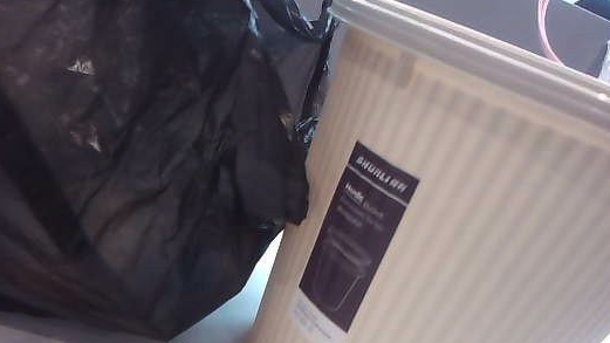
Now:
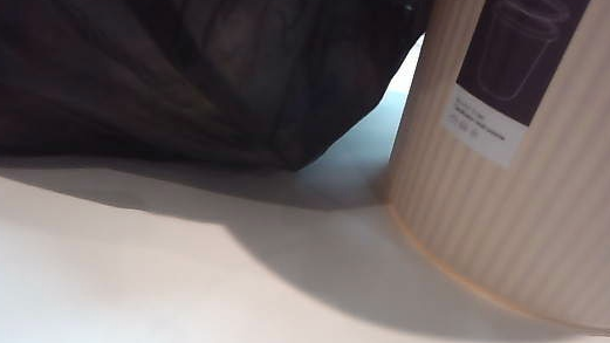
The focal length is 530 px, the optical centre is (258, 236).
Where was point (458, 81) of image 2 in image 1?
[300, 286]
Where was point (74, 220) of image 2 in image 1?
out of view
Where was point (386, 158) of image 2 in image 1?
[251, 323]
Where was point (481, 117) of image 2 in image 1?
[315, 318]
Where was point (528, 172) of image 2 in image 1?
out of view
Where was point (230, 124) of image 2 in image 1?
[111, 302]
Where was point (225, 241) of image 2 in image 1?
out of view
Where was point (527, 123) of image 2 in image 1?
[346, 330]
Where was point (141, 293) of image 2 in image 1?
out of view
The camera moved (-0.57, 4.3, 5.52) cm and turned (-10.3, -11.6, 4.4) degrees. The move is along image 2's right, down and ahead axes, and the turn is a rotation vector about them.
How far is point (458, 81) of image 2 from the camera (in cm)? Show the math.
In image 1: (300, 286)
Lens distortion: small
With the camera's turn undone = (300, 286) rotated by (10.3, 11.6, -4.4) degrees = (412, 183)
Disparity in y = 183 - 81 = 102 px
Pixels from centre = 183 - 236 = -53 px
Depth = (focal length × move down - pixels from centre × move ahead) / disparity = (530 × 4.3 - (-53) × 5.52) / 102 = (2279 - (-292.56)) / 102 = 2571.56 / 102 = 25.2 cm
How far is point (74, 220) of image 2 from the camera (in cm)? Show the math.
In image 1: out of view, so can't triangulate
Estimated depth ≈ 29.3 cm
